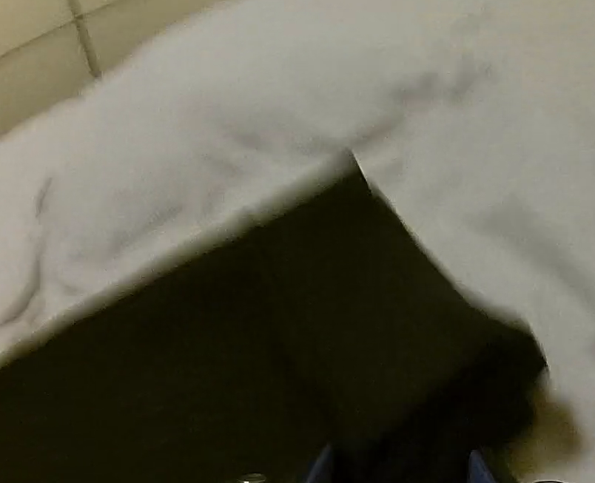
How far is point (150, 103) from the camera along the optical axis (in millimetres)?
541

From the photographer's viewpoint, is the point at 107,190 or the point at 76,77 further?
the point at 76,77

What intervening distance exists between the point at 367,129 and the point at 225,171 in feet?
0.377

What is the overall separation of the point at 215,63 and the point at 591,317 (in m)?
0.472

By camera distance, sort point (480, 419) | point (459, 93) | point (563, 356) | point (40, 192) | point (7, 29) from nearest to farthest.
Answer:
point (480, 419) < point (563, 356) < point (459, 93) < point (40, 192) < point (7, 29)

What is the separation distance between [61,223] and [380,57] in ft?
1.056

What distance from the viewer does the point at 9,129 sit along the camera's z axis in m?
1.985

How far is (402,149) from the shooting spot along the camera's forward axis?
391 millimetres

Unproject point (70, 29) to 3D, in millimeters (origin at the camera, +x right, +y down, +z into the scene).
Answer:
(-896, -836, 1915)

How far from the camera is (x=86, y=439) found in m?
0.165

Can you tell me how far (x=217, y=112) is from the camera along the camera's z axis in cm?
47.2

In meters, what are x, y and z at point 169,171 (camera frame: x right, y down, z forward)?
(-0.103, -0.057, 0.438)

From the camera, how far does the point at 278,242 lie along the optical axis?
20.2 cm

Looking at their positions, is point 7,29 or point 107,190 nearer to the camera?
point 107,190

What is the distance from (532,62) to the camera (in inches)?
14.84

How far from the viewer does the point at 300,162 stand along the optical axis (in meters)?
0.424

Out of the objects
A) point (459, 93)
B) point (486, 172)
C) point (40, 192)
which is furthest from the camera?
point (40, 192)

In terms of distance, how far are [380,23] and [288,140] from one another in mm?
211

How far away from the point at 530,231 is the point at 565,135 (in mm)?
70

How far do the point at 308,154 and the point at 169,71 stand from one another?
26.6 centimetres

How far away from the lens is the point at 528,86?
0.342 m

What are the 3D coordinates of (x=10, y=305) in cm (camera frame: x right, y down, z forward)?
(-25.0, 4.3, 43.2)

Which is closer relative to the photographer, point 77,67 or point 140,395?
point 140,395
